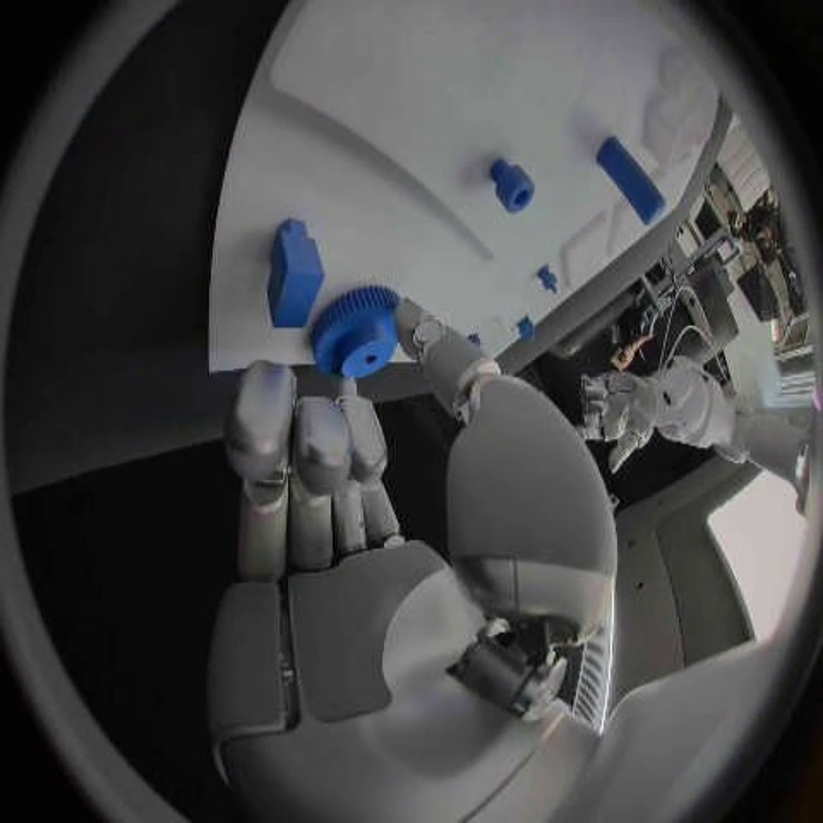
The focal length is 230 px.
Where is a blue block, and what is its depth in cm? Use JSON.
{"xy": [294, 273], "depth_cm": 6.1}
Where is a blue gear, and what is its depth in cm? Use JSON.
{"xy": [355, 331], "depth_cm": 12.3}
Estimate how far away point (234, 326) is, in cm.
9.5
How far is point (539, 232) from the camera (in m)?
0.127
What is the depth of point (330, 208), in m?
0.072
